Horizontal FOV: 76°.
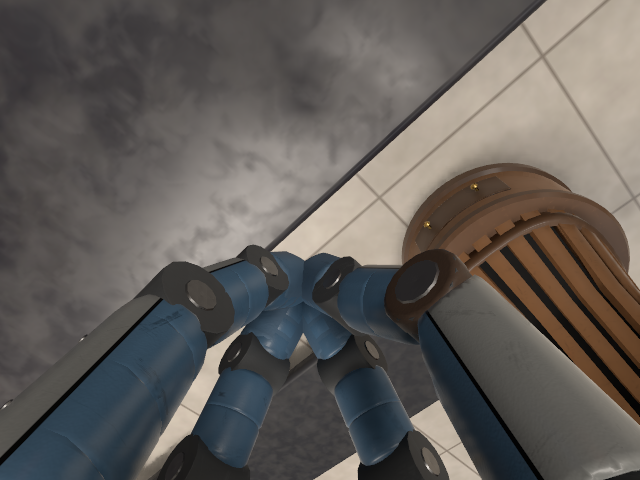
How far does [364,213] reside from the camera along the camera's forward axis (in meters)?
1.358

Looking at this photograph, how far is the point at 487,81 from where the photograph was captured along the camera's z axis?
3.870ft

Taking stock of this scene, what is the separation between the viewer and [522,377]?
2.52 inches

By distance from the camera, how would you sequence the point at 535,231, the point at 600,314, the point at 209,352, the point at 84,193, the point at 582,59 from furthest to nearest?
1. the point at 209,352
2. the point at 582,59
3. the point at 535,231
4. the point at 600,314
5. the point at 84,193

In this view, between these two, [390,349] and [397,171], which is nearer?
[397,171]

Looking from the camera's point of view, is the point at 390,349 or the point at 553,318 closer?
the point at 553,318

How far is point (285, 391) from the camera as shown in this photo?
1.528m

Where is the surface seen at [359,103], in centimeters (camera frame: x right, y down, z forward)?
(3.1, -10.8, 32.7)

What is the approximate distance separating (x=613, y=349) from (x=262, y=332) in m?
0.989

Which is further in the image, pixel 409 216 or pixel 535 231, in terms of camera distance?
pixel 409 216

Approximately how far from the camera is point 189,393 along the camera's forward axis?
1.709 m

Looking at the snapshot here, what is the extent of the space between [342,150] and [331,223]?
3.370 ft

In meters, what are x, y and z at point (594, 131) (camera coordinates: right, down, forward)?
(0.838, -0.331, 1.257)

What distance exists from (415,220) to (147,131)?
3.563 ft

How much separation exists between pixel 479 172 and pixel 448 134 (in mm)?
148

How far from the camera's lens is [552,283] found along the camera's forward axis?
100.0 centimetres

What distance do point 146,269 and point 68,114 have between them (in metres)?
0.147

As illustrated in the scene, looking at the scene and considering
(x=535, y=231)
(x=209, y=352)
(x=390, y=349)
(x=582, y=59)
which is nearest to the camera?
(x=535, y=231)

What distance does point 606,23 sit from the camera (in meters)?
1.121

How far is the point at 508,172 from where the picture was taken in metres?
1.231

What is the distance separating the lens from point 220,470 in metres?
0.127

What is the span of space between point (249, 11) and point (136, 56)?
3.57 inches

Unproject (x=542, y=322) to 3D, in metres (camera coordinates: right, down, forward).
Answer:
(0.537, 0.199, 0.994)
